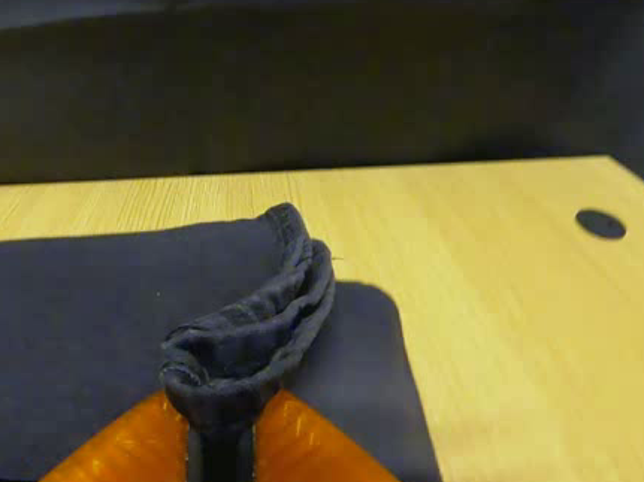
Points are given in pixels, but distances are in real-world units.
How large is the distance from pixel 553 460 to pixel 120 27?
1.438ft

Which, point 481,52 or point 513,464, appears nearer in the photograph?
point 513,464

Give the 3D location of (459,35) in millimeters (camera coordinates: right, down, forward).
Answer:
(130, -200, 375)

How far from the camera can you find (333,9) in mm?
339

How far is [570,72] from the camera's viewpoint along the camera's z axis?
0.418 meters

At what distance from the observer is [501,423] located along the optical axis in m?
0.232

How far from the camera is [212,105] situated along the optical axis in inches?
14.90

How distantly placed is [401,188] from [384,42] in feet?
0.489

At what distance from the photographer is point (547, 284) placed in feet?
1.086

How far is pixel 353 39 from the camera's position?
14.21 inches

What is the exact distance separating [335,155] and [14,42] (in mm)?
310

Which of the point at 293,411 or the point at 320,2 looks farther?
the point at 320,2

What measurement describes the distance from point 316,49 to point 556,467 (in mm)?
373

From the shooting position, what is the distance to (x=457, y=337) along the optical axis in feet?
0.945

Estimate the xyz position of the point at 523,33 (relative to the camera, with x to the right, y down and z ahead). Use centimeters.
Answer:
(20.1, -21.1, 38.6)

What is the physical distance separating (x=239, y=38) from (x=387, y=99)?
146mm

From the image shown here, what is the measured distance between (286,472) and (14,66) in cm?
39.3

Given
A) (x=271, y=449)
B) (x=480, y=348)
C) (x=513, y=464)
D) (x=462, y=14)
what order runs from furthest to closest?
(x=462, y=14) → (x=480, y=348) → (x=513, y=464) → (x=271, y=449)

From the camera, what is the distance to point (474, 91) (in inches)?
16.58

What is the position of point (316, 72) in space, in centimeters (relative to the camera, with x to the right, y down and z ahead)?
(-0.1, -15.9, 37.7)

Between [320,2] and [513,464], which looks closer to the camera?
[513,464]

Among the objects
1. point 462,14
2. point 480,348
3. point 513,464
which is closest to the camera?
point 513,464

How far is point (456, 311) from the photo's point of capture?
0.307 meters
